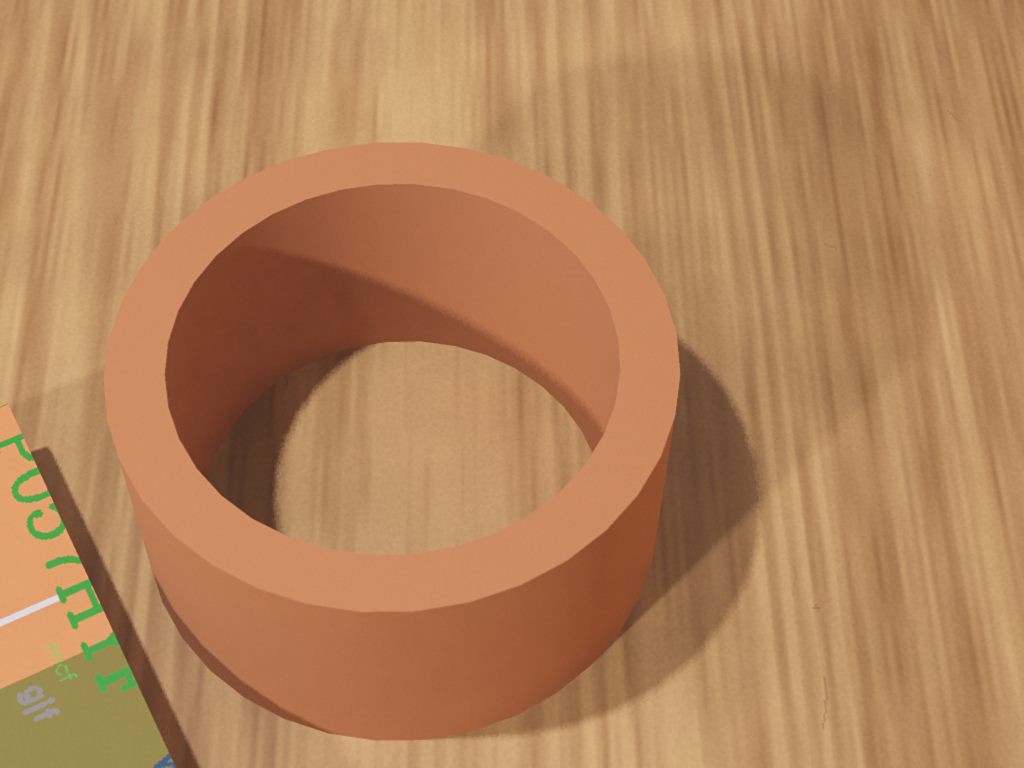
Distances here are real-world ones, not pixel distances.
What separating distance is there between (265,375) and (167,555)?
0.066 meters

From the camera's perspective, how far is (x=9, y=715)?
30.3 centimetres

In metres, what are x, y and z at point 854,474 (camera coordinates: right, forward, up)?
(0.066, 0.353, -0.017)

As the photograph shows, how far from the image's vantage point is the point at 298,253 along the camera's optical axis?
33.8 centimetres

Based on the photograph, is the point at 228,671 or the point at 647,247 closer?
the point at 228,671

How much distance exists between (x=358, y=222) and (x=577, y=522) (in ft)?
0.260

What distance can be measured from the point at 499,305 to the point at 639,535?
63mm

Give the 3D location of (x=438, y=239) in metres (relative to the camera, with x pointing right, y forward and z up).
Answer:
(-0.014, 0.342, 0.027)

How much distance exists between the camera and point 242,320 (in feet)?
1.116

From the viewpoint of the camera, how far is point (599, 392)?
0.337 metres

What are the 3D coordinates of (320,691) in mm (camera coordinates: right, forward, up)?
(-32, 308, -51)

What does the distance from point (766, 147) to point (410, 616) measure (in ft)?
0.534

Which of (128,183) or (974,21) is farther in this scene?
(974,21)

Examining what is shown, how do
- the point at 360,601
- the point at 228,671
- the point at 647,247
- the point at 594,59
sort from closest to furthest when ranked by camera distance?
the point at 360,601
the point at 228,671
the point at 647,247
the point at 594,59

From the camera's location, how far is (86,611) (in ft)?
1.031

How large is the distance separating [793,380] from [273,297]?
104 millimetres

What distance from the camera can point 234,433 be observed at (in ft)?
1.170

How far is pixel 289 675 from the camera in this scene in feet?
1.006

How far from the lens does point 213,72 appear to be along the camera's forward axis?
41.1 cm

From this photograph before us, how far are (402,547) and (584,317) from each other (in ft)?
0.181

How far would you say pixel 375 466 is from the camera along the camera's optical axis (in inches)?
13.89

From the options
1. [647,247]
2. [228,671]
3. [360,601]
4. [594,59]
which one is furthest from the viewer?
[594,59]
